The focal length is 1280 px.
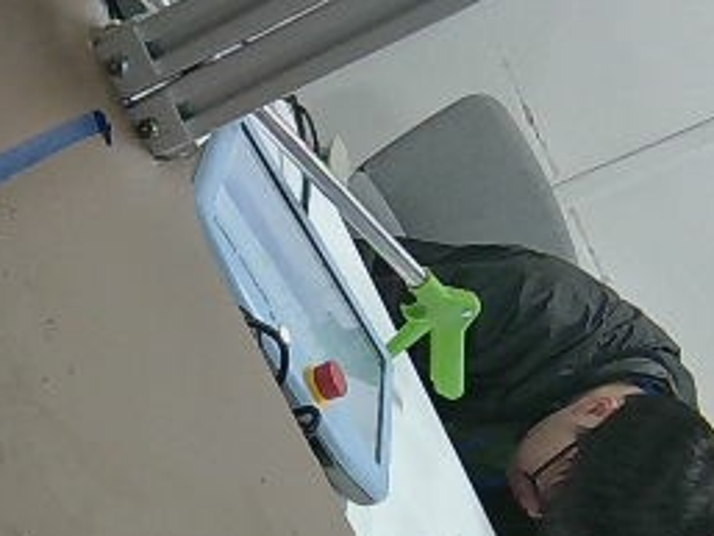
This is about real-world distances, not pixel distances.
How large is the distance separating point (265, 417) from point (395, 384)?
0.681m

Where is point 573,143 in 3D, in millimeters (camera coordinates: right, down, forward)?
(418, -241, 2566)

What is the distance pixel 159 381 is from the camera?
21.31 inches

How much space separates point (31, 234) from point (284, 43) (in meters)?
0.170

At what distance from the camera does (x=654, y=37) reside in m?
2.497

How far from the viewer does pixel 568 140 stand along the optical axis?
8.420 feet

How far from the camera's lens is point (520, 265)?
1.622 m

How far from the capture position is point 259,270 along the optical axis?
957 millimetres

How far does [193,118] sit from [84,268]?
0.416 ft

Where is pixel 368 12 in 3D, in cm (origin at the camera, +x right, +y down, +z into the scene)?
(0.4, -11.5, 59.1)

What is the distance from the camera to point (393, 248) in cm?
115.2

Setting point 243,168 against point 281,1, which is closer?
point 281,1

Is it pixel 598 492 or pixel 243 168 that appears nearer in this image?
pixel 243 168

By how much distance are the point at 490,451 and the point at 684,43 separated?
47.44 inches

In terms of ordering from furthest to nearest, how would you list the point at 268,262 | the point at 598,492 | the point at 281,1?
the point at 598,492 → the point at 268,262 → the point at 281,1

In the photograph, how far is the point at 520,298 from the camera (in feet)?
5.144

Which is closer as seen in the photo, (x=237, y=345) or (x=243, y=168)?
(x=237, y=345)

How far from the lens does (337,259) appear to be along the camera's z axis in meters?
1.209

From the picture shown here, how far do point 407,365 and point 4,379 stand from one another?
38.29 inches

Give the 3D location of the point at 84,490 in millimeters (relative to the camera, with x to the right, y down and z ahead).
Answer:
(-97, 79, 446)

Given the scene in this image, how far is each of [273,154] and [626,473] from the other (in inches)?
23.27

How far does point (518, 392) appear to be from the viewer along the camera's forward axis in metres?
1.576

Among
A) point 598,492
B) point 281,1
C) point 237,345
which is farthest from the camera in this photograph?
point 598,492
